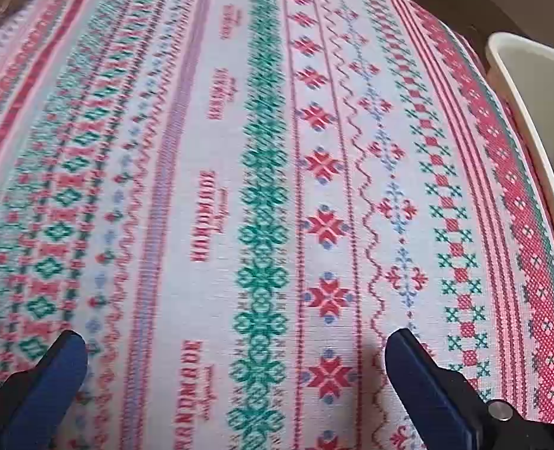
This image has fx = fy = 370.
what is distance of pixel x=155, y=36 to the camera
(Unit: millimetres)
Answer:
212 millimetres
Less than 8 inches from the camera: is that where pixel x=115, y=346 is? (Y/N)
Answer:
Y
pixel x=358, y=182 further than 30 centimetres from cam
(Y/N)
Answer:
N
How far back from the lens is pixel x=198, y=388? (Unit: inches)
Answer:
4.7 inches
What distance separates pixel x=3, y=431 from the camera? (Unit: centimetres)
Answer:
5.4 centimetres
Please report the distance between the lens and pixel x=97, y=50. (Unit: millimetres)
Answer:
210 millimetres
